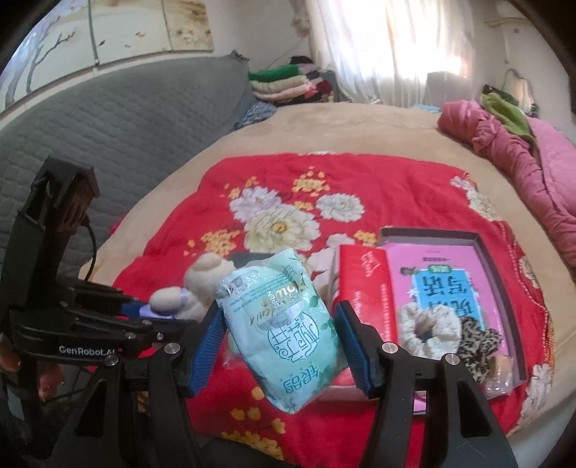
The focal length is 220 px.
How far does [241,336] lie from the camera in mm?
98

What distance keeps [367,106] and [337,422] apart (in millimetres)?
1788

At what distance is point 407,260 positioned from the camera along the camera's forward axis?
0.34m

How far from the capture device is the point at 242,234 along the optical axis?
46.7 cm

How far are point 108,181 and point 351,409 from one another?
0.88 meters

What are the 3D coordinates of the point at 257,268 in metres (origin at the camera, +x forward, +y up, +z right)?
(0.114, -0.012, -0.014)

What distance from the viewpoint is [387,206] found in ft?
1.53

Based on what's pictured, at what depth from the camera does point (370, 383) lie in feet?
0.21

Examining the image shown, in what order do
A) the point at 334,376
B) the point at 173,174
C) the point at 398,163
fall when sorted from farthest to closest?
the point at 173,174 → the point at 398,163 → the point at 334,376

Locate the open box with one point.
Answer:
(500, 284)

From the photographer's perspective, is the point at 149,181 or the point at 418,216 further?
the point at 149,181

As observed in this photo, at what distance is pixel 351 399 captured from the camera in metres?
0.20

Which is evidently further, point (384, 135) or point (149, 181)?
point (384, 135)

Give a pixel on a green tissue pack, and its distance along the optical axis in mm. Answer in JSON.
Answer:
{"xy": [288, 324], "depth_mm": 99}

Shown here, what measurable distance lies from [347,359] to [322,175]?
562 mm

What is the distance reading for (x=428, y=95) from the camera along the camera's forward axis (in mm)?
1842

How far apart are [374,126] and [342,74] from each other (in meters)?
1.77

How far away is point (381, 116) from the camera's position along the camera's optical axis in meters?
1.10

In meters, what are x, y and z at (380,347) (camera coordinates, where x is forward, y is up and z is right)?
(0.077, -0.040, 0.039)
